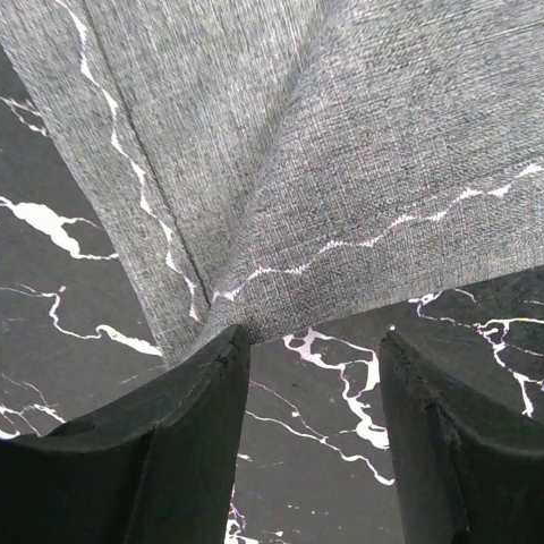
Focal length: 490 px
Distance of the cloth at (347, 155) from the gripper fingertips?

Close to 56 mm.

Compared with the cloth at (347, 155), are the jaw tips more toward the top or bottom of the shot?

The jaw tips are closer to the bottom edge than the cloth at (347, 155).

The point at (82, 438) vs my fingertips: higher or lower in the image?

In the image, the point at (82, 438) appears lower than the fingertips.

